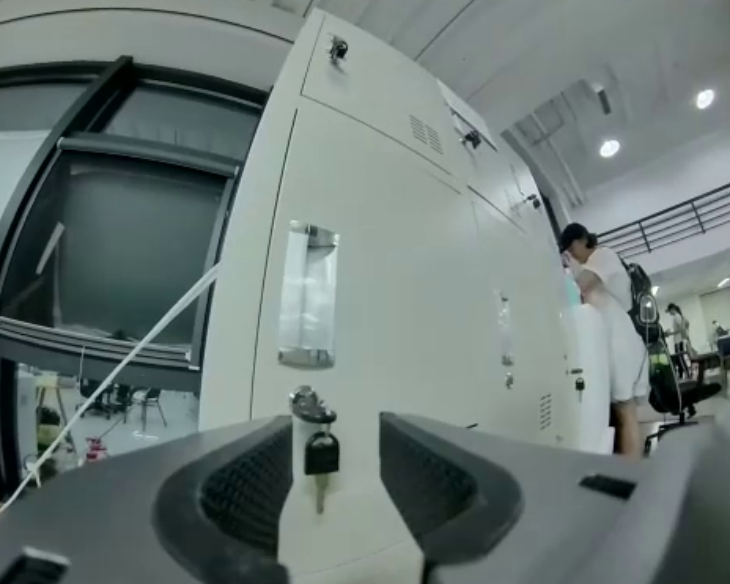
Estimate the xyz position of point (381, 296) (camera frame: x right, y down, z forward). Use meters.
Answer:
(0.014, 0.004, 0.206)

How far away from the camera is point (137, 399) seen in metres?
0.541

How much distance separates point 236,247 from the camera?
0.481ft

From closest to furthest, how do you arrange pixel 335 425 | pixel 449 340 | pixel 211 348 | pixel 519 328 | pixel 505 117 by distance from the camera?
pixel 211 348 → pixel 335 425 → pixel 449 340 → pixel 519 328 → pixel 505 117

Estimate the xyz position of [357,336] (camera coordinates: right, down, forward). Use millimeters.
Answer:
(-5, 34, 182)

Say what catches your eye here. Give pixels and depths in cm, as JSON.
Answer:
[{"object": "recessed handle", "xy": [309, 295], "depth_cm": 16.8}]

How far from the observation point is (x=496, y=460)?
54 millimetres

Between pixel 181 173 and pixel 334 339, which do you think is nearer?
pixel 334 339

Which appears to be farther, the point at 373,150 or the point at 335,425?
the point at 373,150

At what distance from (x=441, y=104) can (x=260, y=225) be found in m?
0.536

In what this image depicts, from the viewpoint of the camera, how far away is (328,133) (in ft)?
0.745

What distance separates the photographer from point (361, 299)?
19.3cm

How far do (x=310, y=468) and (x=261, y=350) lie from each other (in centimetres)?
7.9

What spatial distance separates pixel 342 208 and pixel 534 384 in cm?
41.2

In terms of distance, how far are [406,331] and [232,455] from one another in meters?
0.172

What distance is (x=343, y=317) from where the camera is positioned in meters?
0.180

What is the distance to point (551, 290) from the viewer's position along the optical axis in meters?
0.520

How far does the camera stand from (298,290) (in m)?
0.164
